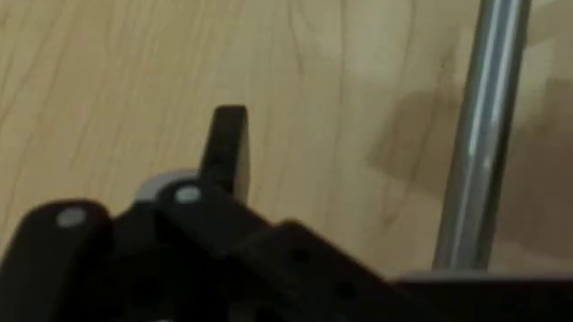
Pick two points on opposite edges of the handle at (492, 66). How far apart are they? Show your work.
Real size: about 1.2 cm
Opposite edges: (469, 62), (519, 71)
Apparent size = sqrt((519 - 469)^2 + (71 - 62)^2) = 51 px
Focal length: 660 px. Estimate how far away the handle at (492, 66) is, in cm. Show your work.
Depth = focal length * real size / apparent size = 660 * 1.2 / 51 = 15.5 cm
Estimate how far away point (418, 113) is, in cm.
19.4
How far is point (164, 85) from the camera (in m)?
0.223
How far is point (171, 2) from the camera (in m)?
0.233
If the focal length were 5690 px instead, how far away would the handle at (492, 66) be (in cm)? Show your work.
Depth = focal length * real size / apparent size = 5690 * 1.2 / 51 = 133.9 cm
